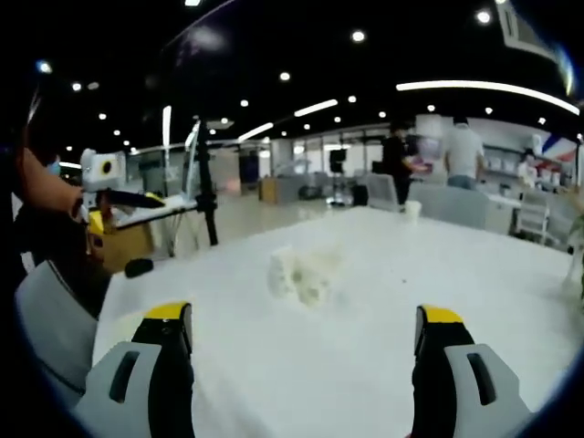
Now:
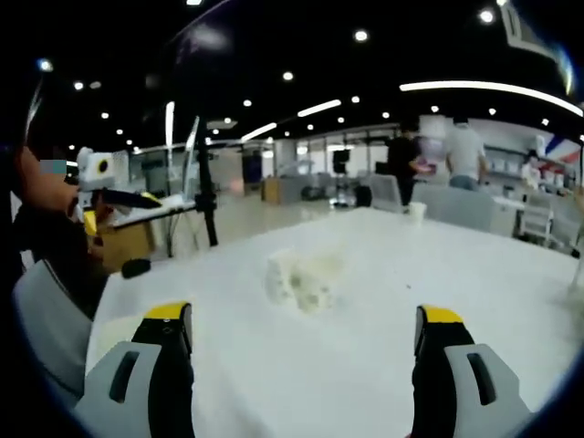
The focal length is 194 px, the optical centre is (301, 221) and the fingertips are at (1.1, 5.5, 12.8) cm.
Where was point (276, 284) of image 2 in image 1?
[279, 279]
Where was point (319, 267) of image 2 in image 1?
[319, 262]
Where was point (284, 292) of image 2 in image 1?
[286, 287]
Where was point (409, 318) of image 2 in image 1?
[408, 317]
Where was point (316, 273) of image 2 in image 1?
[316, 267]
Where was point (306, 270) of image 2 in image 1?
[307, 265]
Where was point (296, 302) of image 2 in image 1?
[297, 296]
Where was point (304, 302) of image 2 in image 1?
[305, 296]
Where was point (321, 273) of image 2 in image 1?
[321, 267]
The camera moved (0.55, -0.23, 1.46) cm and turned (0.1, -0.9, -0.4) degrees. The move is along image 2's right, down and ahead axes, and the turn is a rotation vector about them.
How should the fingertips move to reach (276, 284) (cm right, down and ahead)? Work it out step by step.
In image 1: (279, 279)
Lens distortion: small
Without the rotation = (279, 279) rotated by (-0.1, 0.9, 0.4) degrees = (282, 279)
Disparity in x = 282 - 276 = 6 px, too small to triangulate
Depth by eye: about 30.4 cm
Right of the camera: about -4.0 cm
Down from the camera: about 10.2 cm
From the fingertips = (right, down, depth) - fingertips = (-4.0, 10.2, 30.4) - (1.1, 5.5, 12.8) = (-5.1, 4.7, 17.6) cm
If I closed now, would that point be between the fingertips? no
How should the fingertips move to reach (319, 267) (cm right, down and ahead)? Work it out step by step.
In image 1: (319, 262)
Lens distortion: small
Without the rotation = (319, 262) rotated by (-0.1, 0.9, 0.4) degrees = (322, 263)
Disparity in y = 263 - 267 = -4 px, too small to triangulate
Depth by eye: about 28.2 cm
Right of the camera: about 2.8 cm
Down from the camera: about 6.8 cm
From the fingertips = (right, down, depth) - fingertips = (2.8, 6.8, 28.2) - (1.1, 5.5, 12.8) = (1.7, 1.3, 15.4) cm
If I closed now, would that point be between the fingertips? no
